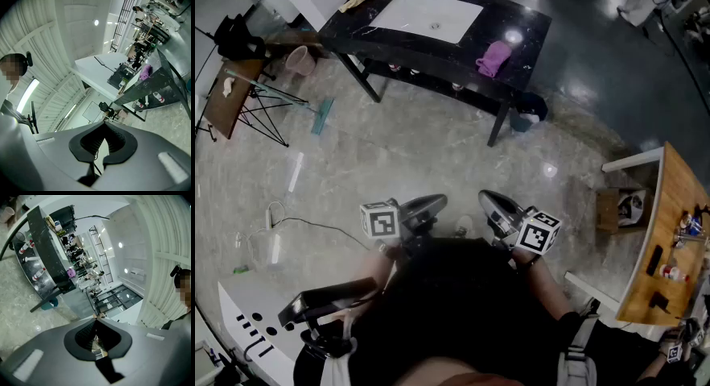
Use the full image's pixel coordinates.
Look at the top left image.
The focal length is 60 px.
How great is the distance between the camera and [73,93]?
3.566 metres

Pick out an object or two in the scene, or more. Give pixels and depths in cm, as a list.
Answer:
- cloth (145,71): 27.5 cm

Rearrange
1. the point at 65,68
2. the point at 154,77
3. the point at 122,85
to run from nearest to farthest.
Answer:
the point at 154,77, the point at 122,85, the point at 65,68

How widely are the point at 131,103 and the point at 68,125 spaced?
4436 mm

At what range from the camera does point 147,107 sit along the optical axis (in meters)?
0.645

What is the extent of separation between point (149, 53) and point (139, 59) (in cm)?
78.2

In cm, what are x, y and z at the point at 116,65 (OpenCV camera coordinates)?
(112.2, -168.5, 281.2)

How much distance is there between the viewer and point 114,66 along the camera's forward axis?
2.784 meters

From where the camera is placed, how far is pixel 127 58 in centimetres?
333.2

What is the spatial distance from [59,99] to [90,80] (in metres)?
2.122

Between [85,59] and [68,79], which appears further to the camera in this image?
[85,59]

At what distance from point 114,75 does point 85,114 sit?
9.966 feet

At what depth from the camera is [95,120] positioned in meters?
3.581

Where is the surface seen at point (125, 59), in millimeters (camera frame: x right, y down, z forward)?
(2044, -2586, 3228)

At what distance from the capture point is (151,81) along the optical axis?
0.267 m

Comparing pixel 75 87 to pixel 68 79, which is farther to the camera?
pixel 75 87

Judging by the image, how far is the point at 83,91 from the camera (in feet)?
13.136

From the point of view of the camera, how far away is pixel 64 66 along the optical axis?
1.895 m
